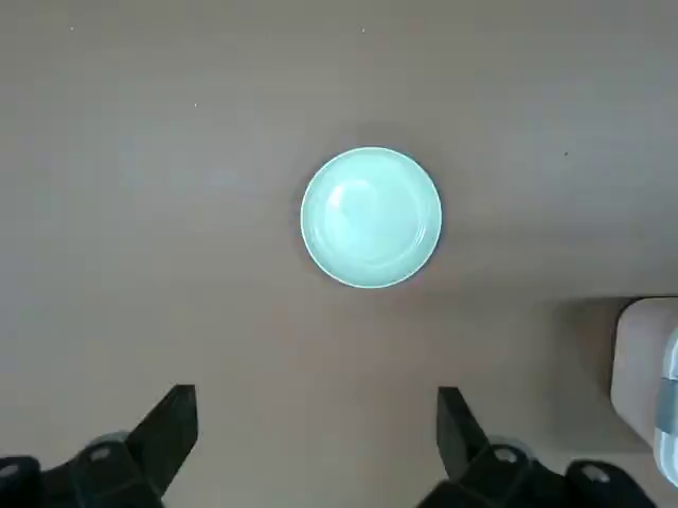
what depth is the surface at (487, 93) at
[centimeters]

57.7

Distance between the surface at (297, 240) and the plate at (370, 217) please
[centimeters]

11.4

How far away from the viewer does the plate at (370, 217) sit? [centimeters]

59.7

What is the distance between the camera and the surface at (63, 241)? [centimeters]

62.1

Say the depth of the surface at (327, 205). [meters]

0.591

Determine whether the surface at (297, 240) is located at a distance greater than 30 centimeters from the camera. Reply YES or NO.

YES.

